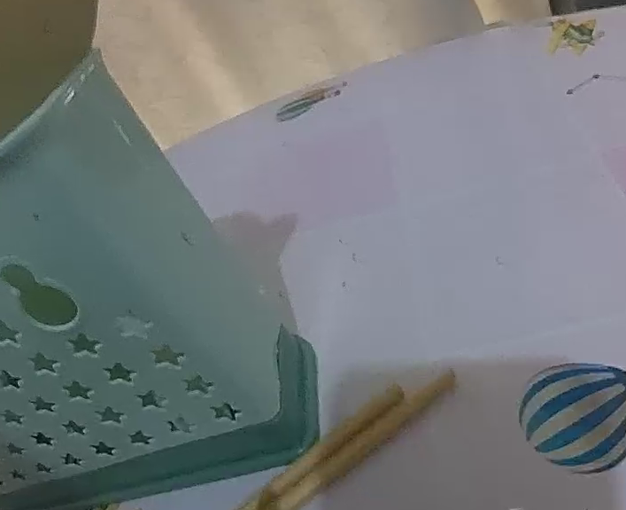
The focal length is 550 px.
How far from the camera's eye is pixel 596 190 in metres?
0.22

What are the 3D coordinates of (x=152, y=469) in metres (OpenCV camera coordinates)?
(-0.064, 0.081, 0.194)

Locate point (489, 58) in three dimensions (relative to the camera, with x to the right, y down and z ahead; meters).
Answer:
(0.115, -0.139, 0.344)

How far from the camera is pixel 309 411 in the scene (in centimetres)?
19.2

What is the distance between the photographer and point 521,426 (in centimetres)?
16.0

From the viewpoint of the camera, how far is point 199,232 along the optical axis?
16.6 cm

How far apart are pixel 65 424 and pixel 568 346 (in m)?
0.18

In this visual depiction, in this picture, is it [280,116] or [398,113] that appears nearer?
[398,113]

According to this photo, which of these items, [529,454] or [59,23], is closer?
[59,23]

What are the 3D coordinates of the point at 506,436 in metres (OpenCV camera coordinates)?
(0.062, 0.056, 0.160)

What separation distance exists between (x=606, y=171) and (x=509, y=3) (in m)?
1.27

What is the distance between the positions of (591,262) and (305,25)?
4.203 ft

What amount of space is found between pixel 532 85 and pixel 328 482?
0.26 m

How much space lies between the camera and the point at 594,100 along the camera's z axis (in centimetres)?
27.0

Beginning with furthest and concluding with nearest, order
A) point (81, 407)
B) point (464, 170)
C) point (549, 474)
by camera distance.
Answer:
point (464, 170) > point (81, 407) > point (549, 474)

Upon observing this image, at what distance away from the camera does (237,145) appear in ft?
1.27

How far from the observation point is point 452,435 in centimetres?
16.8

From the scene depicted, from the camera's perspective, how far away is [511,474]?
0.15m

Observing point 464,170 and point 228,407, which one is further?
point 464,170

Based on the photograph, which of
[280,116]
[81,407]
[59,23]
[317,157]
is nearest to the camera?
[59,23]

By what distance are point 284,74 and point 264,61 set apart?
6.5 cm

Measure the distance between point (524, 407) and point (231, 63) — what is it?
1.36 m

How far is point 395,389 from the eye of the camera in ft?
0.62
